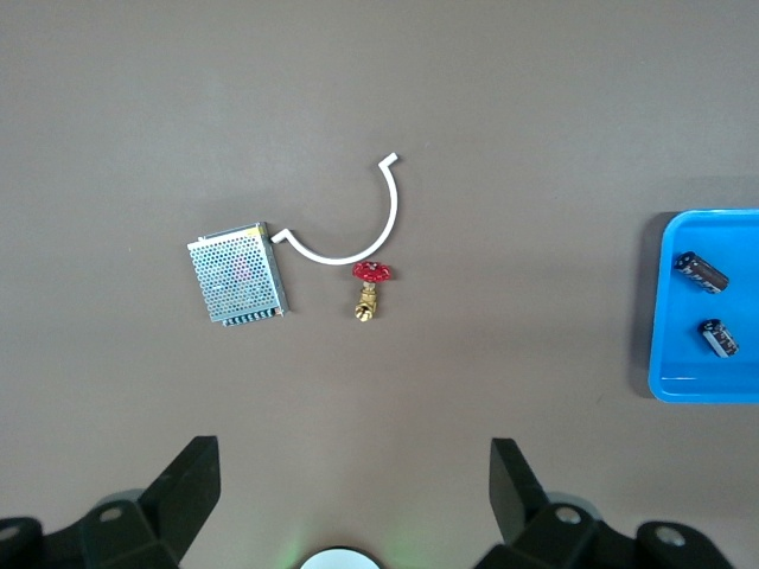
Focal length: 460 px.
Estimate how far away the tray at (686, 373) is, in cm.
62.8
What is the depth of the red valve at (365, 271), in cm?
60.5
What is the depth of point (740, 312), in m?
0.632
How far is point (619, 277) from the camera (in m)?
0.629
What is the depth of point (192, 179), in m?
0.622
